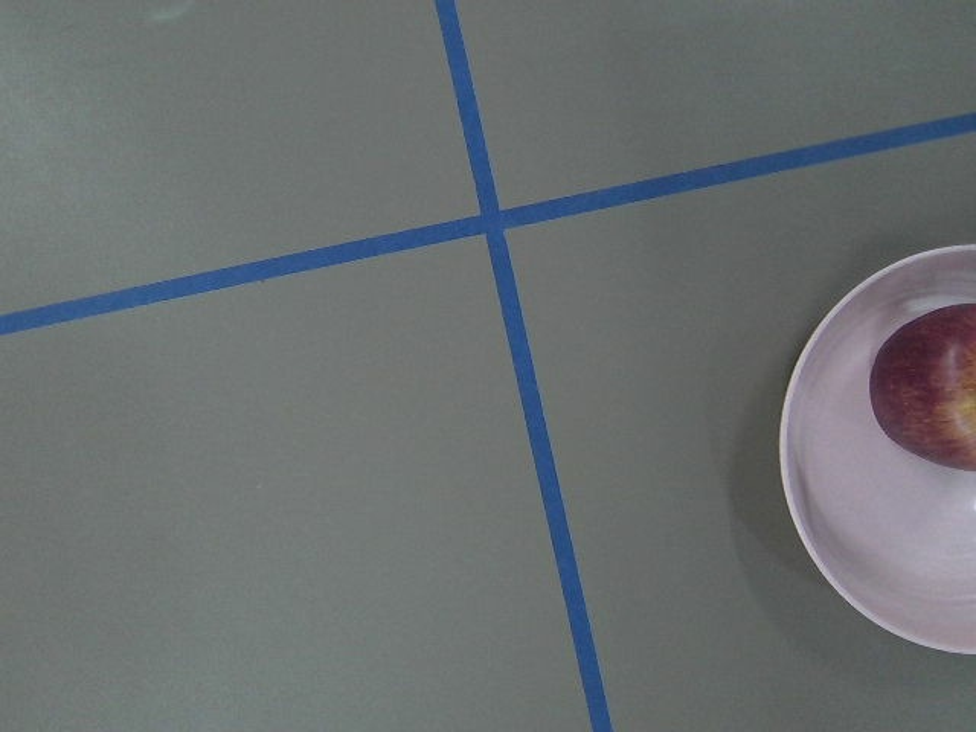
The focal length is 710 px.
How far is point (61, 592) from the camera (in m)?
0.363
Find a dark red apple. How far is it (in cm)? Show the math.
Location: (923, 374)
Edges: (922, 316), (922, 456)
Size in the image = 456 - 316 = 140 px
True size: about 6.4 cm
Distance = focal length * true size / size in the image = 710 * 6.4 / 140 = 32.5 cm
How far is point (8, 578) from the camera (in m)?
0.363
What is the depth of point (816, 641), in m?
0.367
